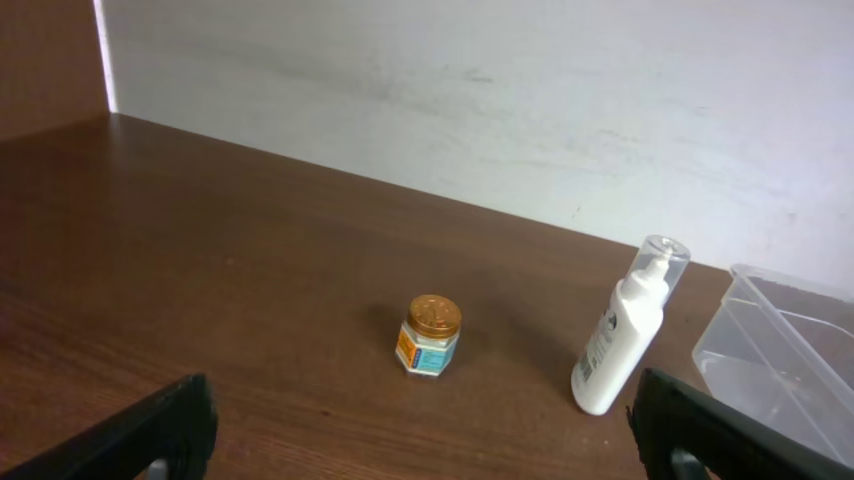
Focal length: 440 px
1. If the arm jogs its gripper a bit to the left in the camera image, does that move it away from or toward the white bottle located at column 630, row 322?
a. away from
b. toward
a. away from
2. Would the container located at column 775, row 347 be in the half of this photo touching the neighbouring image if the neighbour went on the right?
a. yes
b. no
a. yes
